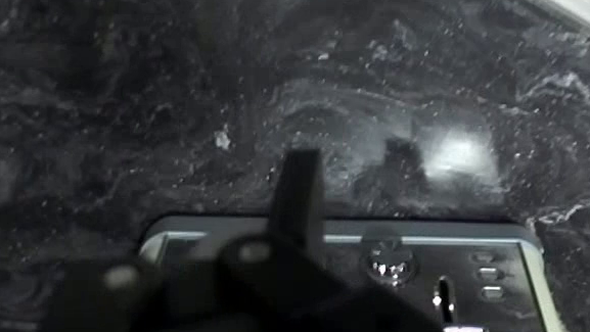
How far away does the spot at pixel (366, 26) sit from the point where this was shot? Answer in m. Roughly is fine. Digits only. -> 0.46
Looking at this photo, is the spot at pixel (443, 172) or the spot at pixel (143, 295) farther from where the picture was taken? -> spot at pixel (443, 172)
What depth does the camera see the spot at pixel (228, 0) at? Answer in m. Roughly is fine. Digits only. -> 0.46
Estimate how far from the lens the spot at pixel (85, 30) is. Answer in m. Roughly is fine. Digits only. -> 0.47
